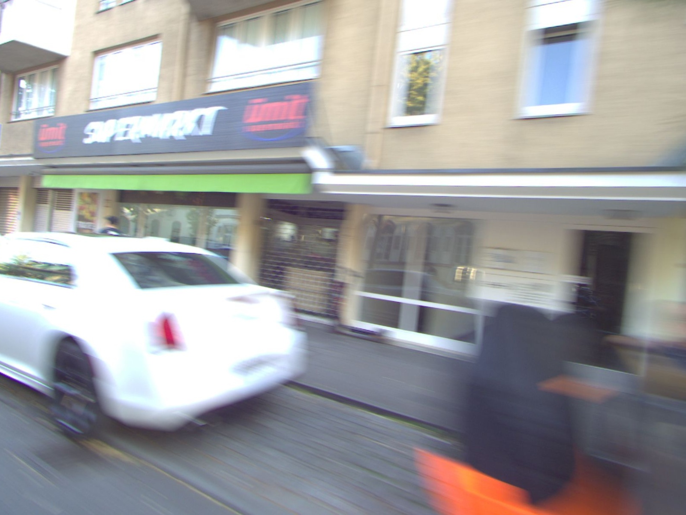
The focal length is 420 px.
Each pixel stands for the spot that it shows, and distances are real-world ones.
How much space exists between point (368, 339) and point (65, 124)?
30.1 ft

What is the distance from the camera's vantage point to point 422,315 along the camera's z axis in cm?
1169

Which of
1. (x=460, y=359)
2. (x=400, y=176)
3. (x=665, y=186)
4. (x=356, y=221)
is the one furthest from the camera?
(x=356, y=221)

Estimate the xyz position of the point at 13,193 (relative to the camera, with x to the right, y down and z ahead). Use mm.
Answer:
(-12176, -2268, 15015)

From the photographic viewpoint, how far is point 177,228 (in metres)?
13.3

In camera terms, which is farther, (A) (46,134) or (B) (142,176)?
(A) (46,134)

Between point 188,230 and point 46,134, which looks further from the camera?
point 188,230

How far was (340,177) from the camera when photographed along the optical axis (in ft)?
21.8

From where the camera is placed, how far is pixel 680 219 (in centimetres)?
568

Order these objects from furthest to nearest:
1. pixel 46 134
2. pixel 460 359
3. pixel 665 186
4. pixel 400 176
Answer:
pixel 46 134
pixel 460 359
pixel 400 176
pixel 665 186

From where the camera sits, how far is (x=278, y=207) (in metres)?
9.75

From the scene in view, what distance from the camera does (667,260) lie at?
18.7 ft

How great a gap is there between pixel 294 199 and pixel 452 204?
361 centimetres

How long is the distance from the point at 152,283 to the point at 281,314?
1200mm

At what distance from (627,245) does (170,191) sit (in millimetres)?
10275

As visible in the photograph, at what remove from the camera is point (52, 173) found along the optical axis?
11.0 m

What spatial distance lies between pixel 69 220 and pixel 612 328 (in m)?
15.9

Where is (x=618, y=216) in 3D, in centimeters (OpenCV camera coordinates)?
(346, -49, 557)

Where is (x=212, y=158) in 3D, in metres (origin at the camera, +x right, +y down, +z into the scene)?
(-2.54, -1.84, 8.11)

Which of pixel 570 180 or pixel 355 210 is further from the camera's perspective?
pixel 355 210

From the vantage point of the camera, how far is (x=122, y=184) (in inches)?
376

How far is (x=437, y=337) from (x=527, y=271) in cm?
172

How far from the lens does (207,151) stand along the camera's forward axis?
313 inches
